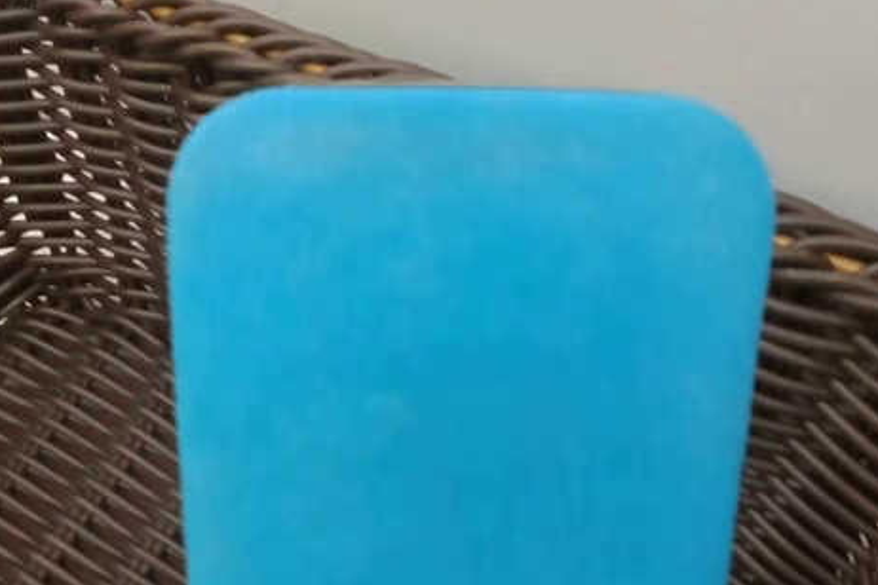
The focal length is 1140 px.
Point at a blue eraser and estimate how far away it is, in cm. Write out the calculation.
Pixel: (468, 468)
Endpoints: (183, 496), (736, 496)
Size in pixels = 736 - 183 = 553 px
Real size ≈ 4.9 cm
Depth = focal length × real size / size in pixels = 1140 × 4.9 / 553 = 10.1 cm
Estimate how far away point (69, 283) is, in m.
0.31
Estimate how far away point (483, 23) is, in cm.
27.8
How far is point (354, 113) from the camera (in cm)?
9.1
